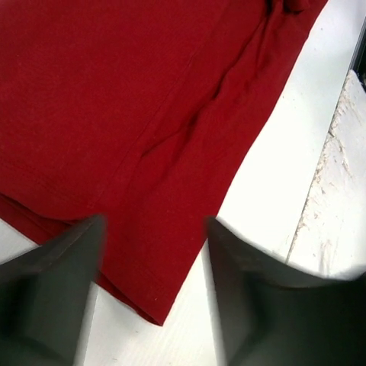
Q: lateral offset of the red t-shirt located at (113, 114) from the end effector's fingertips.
About 36 millimetres left.
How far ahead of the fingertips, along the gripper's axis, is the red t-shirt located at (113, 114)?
115 millimetres.
